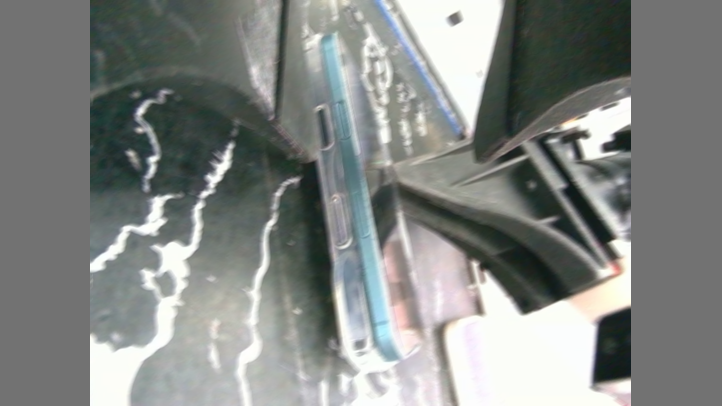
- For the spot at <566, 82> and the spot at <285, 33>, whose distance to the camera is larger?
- The spot at <285, 33>.
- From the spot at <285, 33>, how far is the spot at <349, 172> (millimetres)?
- 63 mm.
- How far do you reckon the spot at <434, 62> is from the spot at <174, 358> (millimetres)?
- 478 mm.
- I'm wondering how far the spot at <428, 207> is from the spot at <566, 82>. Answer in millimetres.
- 147 mm.
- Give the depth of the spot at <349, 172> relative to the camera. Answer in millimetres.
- 152 mm.
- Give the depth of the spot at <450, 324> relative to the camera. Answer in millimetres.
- 243 mm.
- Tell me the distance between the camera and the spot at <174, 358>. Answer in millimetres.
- 94 mm.
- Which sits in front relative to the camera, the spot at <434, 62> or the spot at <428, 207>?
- The spot at <428, 207>.
